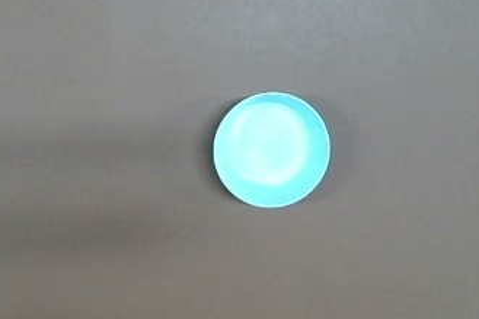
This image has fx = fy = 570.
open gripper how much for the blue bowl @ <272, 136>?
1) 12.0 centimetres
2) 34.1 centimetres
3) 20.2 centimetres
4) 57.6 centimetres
1
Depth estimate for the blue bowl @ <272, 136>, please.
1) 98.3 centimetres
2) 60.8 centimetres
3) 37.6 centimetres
2
